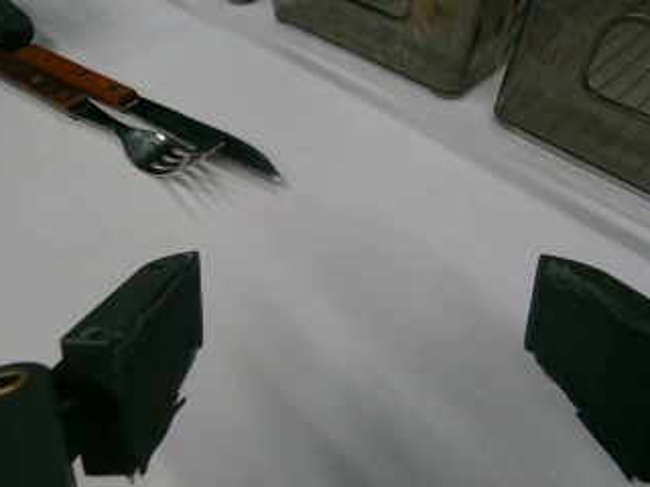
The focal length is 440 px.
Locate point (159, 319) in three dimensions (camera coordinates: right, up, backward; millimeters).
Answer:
(-27, -13, -73)

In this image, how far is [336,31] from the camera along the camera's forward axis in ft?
0.85

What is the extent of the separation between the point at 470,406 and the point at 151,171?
0.17 meters

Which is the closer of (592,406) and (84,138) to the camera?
(592,406)

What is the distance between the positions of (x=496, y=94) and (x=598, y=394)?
19.2 cm

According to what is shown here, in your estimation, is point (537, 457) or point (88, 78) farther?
point (88, 78)

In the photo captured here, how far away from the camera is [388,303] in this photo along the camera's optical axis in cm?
15.7

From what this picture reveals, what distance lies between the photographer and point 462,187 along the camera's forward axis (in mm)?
192

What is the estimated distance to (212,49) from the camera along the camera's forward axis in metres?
0.28

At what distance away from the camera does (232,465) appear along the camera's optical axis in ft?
0.41

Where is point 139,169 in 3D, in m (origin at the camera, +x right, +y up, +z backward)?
(-0.087, 0.035, -0.206)

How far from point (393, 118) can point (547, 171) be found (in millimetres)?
76

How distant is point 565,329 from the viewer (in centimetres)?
8.5

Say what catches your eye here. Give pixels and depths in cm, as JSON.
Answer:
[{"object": "fork", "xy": [155, 153], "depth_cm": 20.8}]

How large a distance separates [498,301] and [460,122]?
103 mm

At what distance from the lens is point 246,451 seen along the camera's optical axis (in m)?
0.13

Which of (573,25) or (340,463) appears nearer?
(340,463)

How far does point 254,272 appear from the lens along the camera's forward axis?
16.7cm
